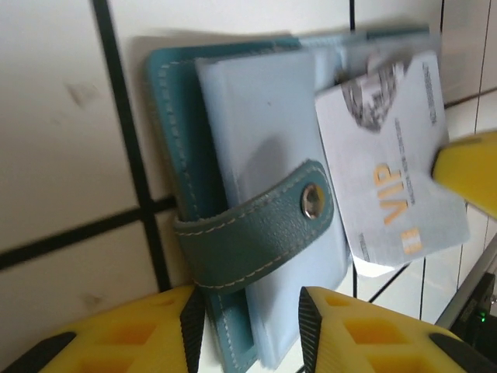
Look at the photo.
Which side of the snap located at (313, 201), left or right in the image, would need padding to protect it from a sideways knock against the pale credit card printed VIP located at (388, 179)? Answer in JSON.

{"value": "right"}

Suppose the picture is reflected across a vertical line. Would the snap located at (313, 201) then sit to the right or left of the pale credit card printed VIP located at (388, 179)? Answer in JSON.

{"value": "right"}

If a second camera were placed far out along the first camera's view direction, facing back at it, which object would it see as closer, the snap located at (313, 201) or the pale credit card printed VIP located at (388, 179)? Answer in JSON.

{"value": "the pale credit card printed VIP"}

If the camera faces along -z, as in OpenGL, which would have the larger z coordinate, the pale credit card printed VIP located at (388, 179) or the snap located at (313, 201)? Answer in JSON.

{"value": "the snap"}

